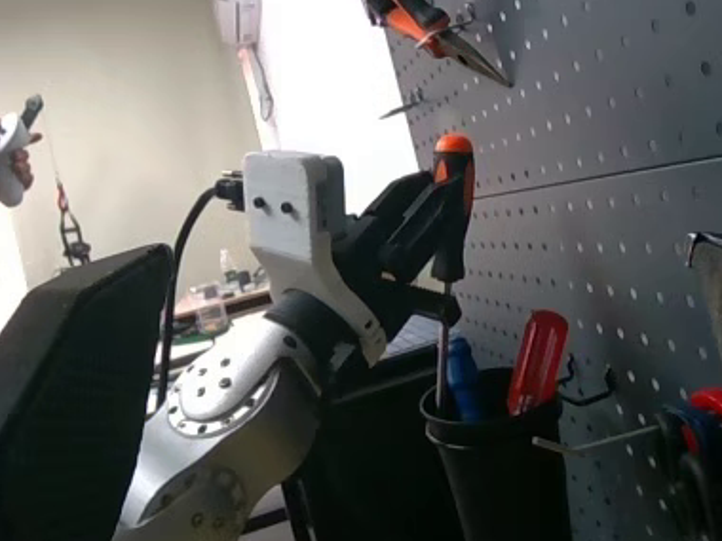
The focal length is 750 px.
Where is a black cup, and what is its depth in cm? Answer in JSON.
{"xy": [531, 490], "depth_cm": 40.7}
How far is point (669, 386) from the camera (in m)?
0.36
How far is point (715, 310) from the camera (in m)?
0.10
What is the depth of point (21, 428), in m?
0.06
